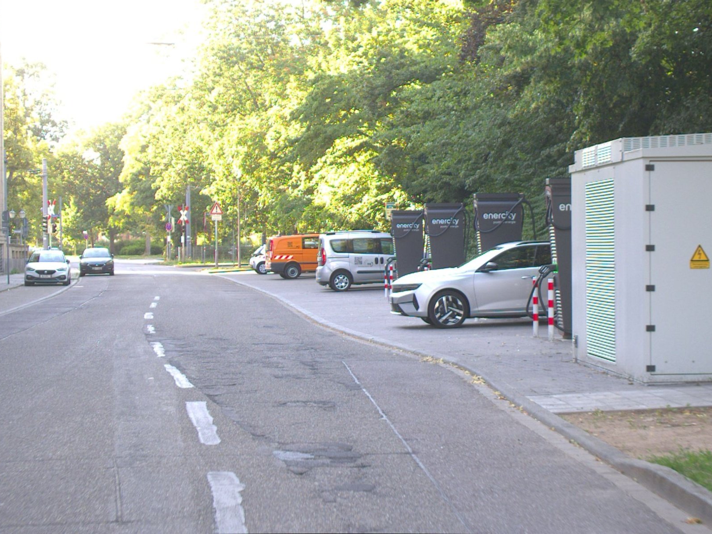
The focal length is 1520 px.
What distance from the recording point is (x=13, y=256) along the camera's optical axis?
7565cm

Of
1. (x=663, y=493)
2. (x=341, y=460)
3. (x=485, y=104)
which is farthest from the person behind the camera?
(x=485, y=104)

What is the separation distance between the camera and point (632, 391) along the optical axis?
1467 cm

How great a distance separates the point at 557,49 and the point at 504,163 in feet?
43.6

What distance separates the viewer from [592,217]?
17.9m

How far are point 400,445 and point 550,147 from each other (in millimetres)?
29231

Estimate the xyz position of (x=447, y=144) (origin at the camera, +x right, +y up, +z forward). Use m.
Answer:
(2.81, 3.73, 46.98)

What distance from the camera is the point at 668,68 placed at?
30640 millimetres

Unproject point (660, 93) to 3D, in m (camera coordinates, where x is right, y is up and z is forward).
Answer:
(6.10, 3.45, 30.68)

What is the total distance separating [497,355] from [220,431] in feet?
26.7

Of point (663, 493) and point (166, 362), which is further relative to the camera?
point (166, 362)

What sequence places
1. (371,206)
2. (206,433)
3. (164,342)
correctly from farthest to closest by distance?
(371,206) > (164,342) > (206,433)

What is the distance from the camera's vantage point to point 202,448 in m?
11.1

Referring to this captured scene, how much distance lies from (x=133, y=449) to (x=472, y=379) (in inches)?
255

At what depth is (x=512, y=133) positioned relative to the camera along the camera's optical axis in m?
39.1

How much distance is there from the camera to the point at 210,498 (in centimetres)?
887

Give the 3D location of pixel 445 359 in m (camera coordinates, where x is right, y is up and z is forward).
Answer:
(1.17, -1.20, 19.91)

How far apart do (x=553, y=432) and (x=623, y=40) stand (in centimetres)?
1343

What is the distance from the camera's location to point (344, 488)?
368 inches

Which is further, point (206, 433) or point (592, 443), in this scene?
point (206, 433)

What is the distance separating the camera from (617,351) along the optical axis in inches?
658

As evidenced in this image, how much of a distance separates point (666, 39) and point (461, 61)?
1601 centimetres

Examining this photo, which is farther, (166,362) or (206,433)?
(166,362)
